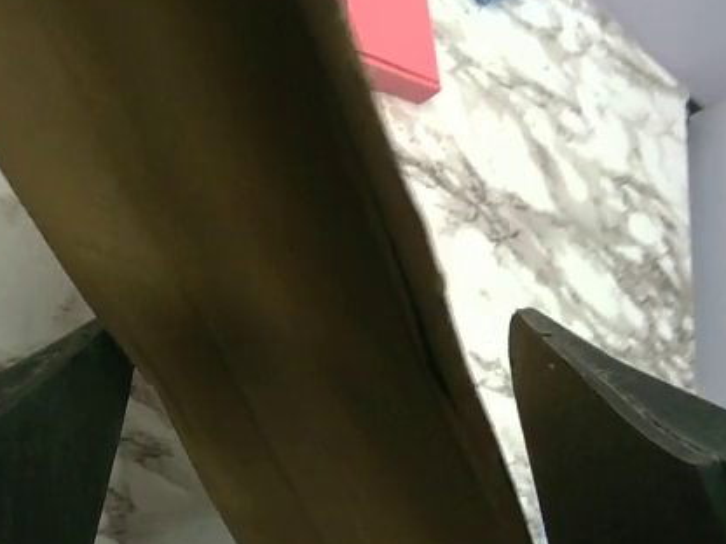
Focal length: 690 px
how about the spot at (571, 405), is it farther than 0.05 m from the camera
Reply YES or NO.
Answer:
YES.
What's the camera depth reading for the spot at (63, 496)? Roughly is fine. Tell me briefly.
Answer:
Close to 0.11 m.
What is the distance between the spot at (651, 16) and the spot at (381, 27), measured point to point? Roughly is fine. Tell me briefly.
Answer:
roughly 0.44 m
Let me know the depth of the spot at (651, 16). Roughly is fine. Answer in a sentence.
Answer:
It's roughly 0.77 m from the lens.
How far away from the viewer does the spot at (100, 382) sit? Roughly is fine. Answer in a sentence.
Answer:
It's 0.13 m away.
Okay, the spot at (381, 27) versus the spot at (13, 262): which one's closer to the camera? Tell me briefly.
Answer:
The spot at (13, 262), it seems.
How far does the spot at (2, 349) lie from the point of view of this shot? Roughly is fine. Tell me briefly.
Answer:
0.30 m or so.
